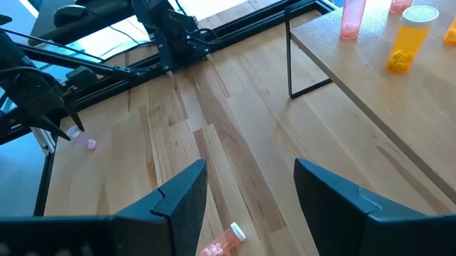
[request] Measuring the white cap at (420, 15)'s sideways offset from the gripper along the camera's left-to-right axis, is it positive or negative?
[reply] Positive
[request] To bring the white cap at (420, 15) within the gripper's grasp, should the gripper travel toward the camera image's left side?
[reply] No
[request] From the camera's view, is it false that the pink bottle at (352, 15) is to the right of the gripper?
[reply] No
